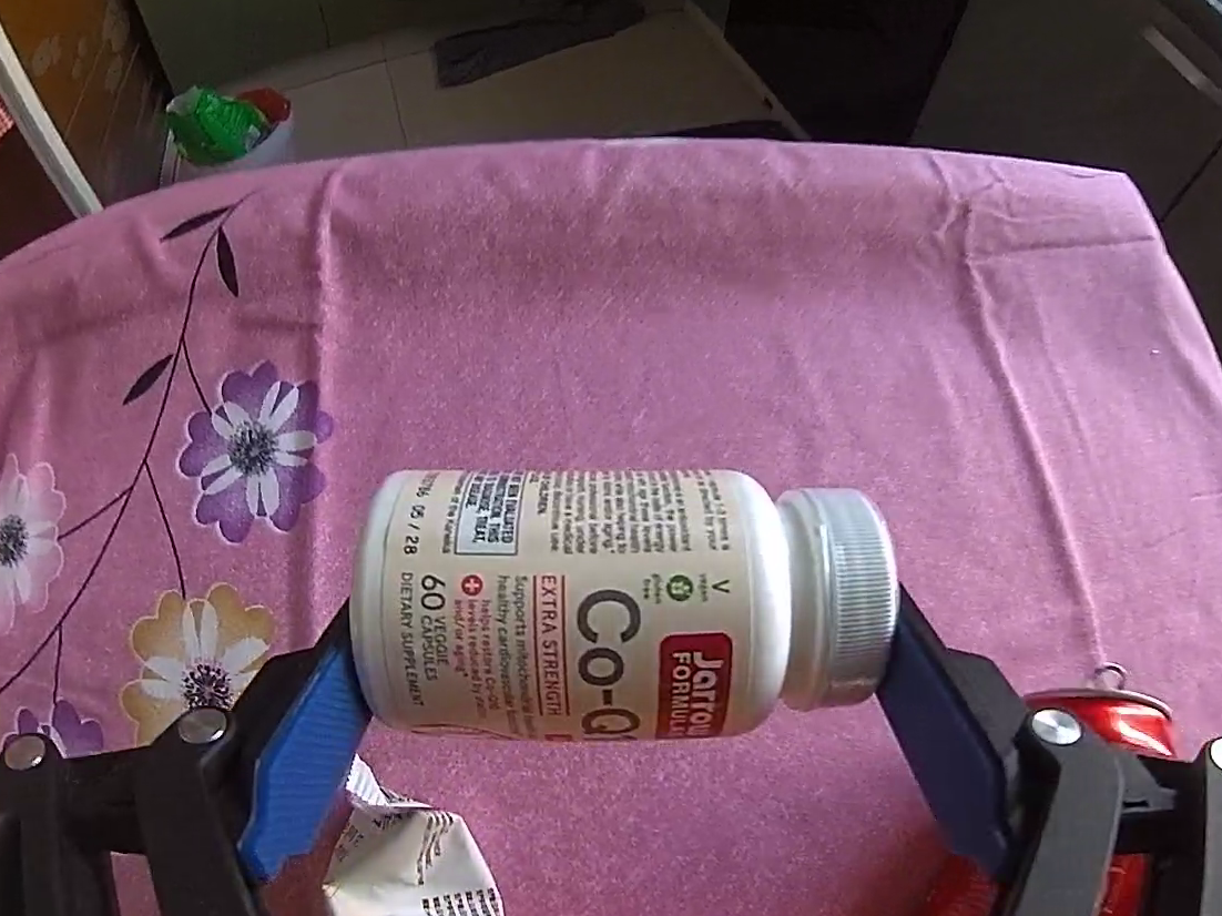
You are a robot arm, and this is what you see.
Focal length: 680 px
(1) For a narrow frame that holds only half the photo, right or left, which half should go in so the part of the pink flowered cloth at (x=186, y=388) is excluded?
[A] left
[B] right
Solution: B
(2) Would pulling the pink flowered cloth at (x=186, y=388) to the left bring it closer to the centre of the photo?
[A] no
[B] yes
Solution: A
